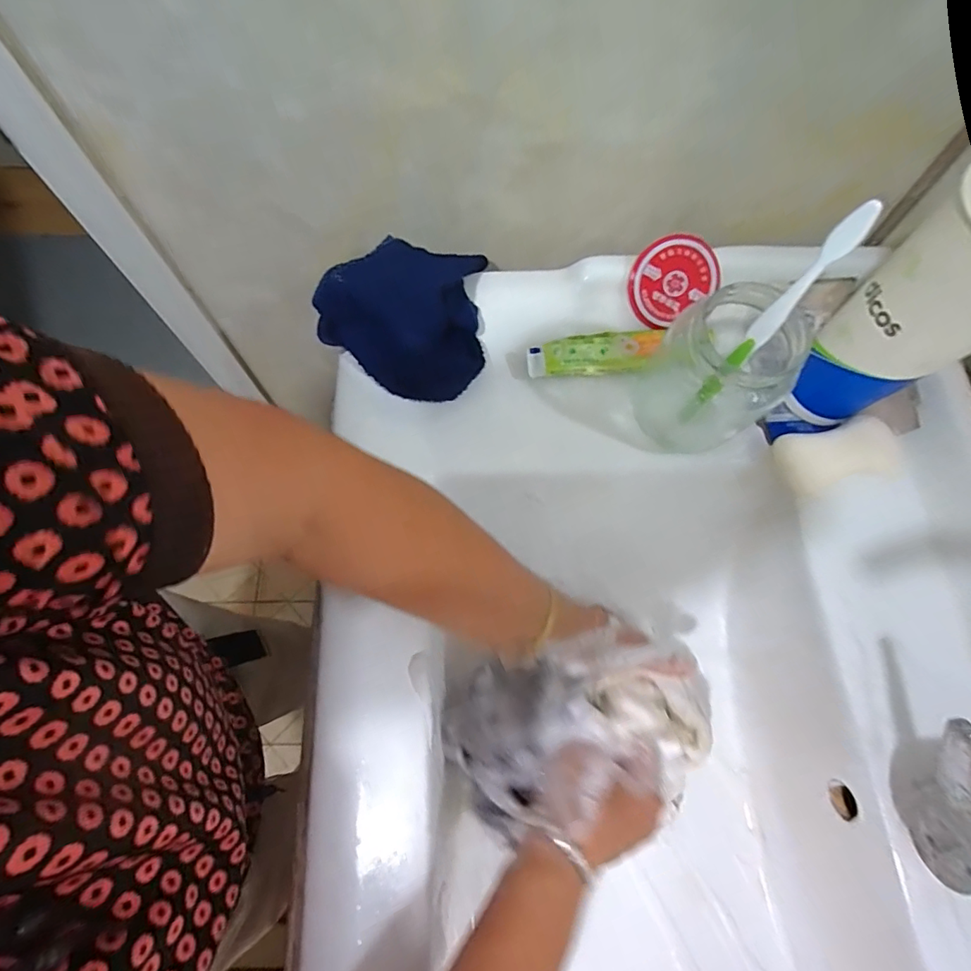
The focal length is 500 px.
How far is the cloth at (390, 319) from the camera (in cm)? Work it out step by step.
Edge pixels: (316, 324), (479, 324)
True size across the line of sight ≈ 12.2 cm
Apparent size = 479 − 316 = 163 px
Depth = focal length × true size ÷ apparent size = 500 × 12.2 ÷ 163 = 37.4 cm
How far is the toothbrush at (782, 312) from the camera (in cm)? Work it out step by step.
Edge pixels: (881, 200), (682, 411)
True size across the line of sight ≈ 18.1 cm
Apparent size = √((881 − 682)² + (411 − 200)²) = 290 px
Depth = focal length × true size ÷ apparent size = 500 × 18.1 ÷ 290 = 31.2 cm
